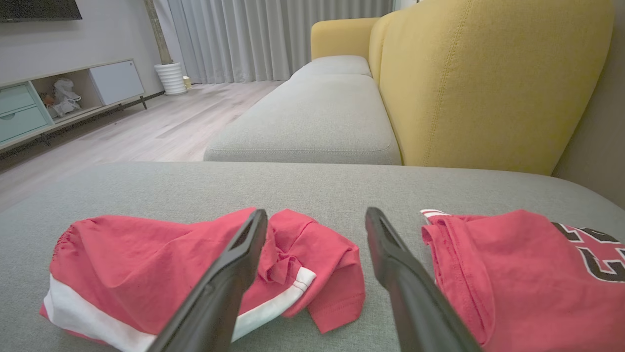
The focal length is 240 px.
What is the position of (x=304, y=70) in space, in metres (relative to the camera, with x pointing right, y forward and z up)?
(-0.064, 1.922, 0.803)

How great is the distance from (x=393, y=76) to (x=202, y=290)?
1025 millimetres

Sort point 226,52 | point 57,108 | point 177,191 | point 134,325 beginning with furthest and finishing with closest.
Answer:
1. point 226,52
2. point 57,108
3. point 177,191
4. point 134,325

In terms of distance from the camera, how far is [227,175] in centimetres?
45.2

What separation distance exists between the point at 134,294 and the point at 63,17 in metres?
3.13

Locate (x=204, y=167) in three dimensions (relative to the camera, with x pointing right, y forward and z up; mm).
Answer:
(-220, 500, 17)

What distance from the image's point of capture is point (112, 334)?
0.570 feet

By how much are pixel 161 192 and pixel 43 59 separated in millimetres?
2747

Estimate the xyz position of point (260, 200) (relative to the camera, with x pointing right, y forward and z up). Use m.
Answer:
(-0.077, 0.362, -0.036)

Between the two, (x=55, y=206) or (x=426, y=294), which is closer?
(x=426, y=294)

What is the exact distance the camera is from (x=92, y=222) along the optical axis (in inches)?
9.95

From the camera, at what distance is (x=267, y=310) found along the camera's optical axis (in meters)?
0.18

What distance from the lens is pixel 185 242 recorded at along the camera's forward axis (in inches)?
8.27

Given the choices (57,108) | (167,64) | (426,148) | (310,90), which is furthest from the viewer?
(167,64)

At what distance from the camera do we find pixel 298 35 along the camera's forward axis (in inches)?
137.58

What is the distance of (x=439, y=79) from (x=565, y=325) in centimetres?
45.6

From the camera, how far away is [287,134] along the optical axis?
0.69 metres

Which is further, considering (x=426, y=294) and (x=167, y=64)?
(x=167, y=64)

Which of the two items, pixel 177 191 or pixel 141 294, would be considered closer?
pixel 141 294

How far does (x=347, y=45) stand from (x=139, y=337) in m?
2.90

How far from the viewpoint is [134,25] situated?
9.494 feet

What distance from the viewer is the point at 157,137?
184.5cm

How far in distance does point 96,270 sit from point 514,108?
66.3 cm
